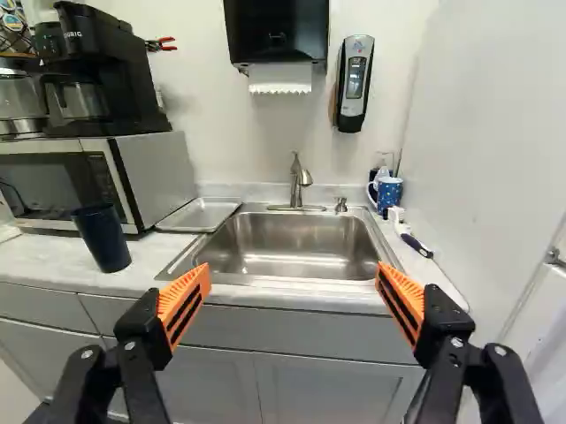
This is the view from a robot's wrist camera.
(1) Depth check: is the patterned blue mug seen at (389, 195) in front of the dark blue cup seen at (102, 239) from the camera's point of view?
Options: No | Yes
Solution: No
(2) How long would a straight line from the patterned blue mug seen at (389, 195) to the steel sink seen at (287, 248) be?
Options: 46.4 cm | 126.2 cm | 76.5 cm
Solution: 46.4 cm
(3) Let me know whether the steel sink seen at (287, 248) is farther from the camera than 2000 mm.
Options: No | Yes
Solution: No
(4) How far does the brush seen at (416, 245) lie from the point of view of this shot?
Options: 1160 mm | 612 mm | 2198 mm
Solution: 612 mm
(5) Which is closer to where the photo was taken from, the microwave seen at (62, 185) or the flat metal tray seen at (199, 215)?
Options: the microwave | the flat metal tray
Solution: the microwave
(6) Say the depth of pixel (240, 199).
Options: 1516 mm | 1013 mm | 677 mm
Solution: 1013 mm
